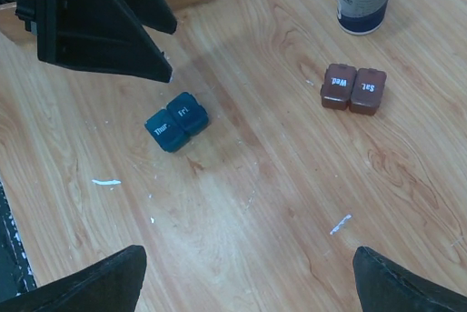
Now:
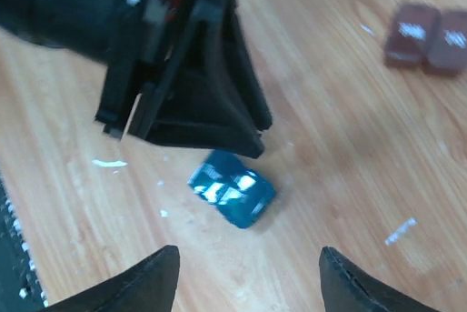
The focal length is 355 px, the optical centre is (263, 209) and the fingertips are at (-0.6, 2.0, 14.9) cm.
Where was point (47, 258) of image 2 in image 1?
[45, 264]
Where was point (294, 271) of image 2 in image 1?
[261, 260]
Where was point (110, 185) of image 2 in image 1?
[106, 199]
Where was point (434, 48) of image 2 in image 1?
[354, 92]
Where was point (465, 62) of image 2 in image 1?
[376, 102]
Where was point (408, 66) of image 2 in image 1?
[339, 107]
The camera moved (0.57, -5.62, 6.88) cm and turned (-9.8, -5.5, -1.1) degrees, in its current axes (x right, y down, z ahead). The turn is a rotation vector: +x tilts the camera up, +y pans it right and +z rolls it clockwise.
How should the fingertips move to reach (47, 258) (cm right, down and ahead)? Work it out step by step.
In image 1: (45, 264)
Lens distortion: small
With the camera's turn undone = (45, 264) rotated by (9.8, 5.5, 1.1) degrees = (91, 198)
Parallax in y = 198 − 258 = -60 px
Pixels from centre = 198 − 209 = -11 px
Depth = (focal length × move down − pixels from centre × move ahead) ÷ parallax = (355 × (-5.62) − (-11) × 6.88) ÷ (-60) = (-1995.1 − (-75.68)) ÷ (-60) = -1919.42 ÷ (-60) = 32.0 cm
Right of the camera ≈ -19.7 cm
Down from the camera ≈ 4.5 cm
Offset = (right, down, depth) − fingertips = (-19.7, 4.5, 32.0) − (-0.6, 2.0, 14.9) = (-19.1, 2.5, 17.1) cm
Between the fingers? no
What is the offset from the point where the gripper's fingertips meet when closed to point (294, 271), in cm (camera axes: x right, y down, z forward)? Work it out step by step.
In image 1: (261, 260)
Lens distortion: small
With the camera's turn undone = (261, 260) rotated by (9.8, 5.5, 1.1) degrees = (295, 199)
Parallax in y = 199 − 271 = -72 px
Pixels from centre = 199 − 209 = -10 px
Depth = (focal length × move down − pixels from centre × move ahead) ÷ parallax = (355 × (-5.62) − (-10) × 6.88) ÷ (-72) = (-1995.1 − (-68.8)) ÷ (-72) = -1926.3 ÷ (-72) = 26.8 cm
Right of the camera = (x − centre x) × depth ÷ focal length = (294 − 263) × 26.8 ÷ 355 = 2.3 cm
Down from the camera = (y − centre y) × depth ÷ focal length = (271 − 209) × 26.8 ÷ 355 = 4.7 cm
Offset = (right, down, depth) − fingertips = (2.3, 4.7, 26.8) − (-0.6, 2.0, 14.9) = (2.9, 2.7, 11.9) cm
Between the fingers? no
